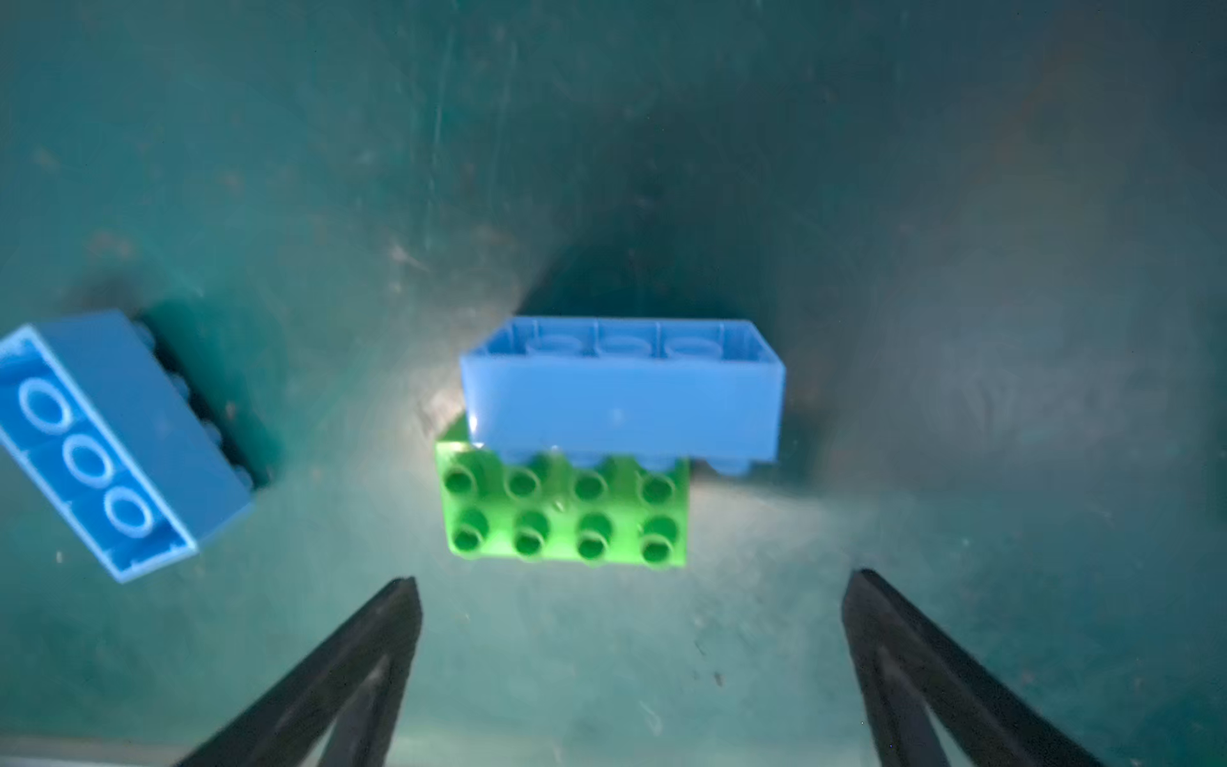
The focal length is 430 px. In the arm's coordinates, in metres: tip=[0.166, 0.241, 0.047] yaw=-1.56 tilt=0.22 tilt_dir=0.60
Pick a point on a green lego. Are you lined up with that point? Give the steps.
Green lego: at (547, 509)
Going straight down, the gripper lands at: (616, 554)
Error right in the picture ≈ -0.018 m
Error up in the picture ≈ 0.010 m
Picture right, in the arm's axes = (cos(yaw), sin(yaw)) = (cos(-1.56), sin(-1.56)) = (0.011, -1.000)
Picture up, in the arm's axes = (-sin(yaw), cos(yaw)) = (1.000, 0.011)
Move = error right × picture right + error up × picture up = -0.018 × (0.011, -1.000) + 0.010 × (1.000, 0.011) = (0.010, 0.018) m
New position = tip + move = (0.166, 0.241) + (0.010, 0.018) = (0.176, 0.259) m
Length of the move = √(0.010² + 0.018²) = 0.021 m
Lined up (within 0.02 m)? 0.021 ≥ 0.02, so no
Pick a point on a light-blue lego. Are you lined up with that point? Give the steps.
Light-blue lego: at (654, 390)
Going straight down, the gripper lands at: (616, 554)
Error right in the picture ≈ 0.008 m
Error up in the picture ≈ 0.046 m
Picture right, in the arm's axes = (cos(yaw), sin(yaw)) = (cos(-1.56), sin(-1.56)) = (0.011, -1.000)
Picture up, in the arm's axes = (-sin(yaw), cos(yaw)) = (1.000, 0.011)
Move = error right × picture right + error up × picture up = 0.008 × (0.011, -1.000) + 0.046 × (1.000, 0.011) = (0.046, -0.007) m
New position = tip + move = (0.166, 0.241) + (0.046, -0.007) = (0.212, 0.234) m
Length of the move = √(0.046² + (-0.007)²) = 0.047 m
Lined up (within 0.02 m)? 0.047 ≥ 0.02, so no
